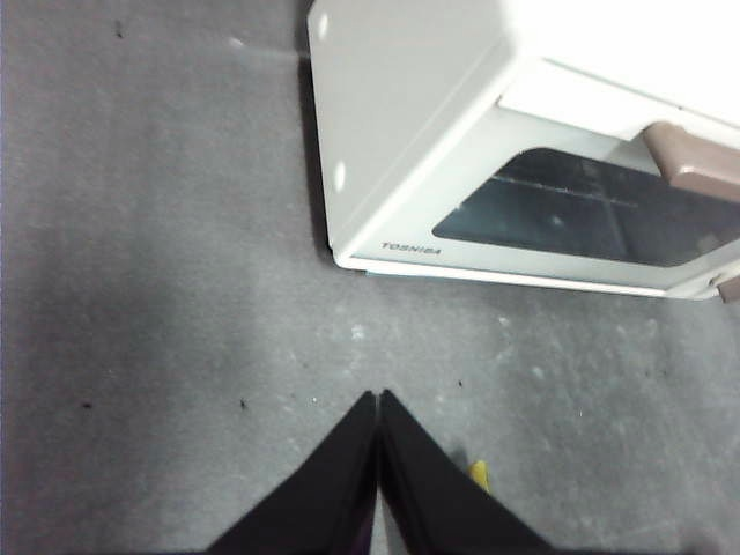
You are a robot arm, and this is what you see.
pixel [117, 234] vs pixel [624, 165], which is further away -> Pixel [117, 234] is the more distant one.
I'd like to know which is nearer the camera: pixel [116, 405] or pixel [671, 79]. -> Pixel [671, 79] is nearer.
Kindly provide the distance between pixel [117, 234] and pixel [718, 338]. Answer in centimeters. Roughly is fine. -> Looks like 54 cm.
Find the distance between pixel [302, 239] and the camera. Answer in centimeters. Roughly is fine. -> Looks like 35 cm.
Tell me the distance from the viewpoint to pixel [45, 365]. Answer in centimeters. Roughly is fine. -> Its depth is about 25 cm.
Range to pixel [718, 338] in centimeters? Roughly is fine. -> Approximately 52 cm.
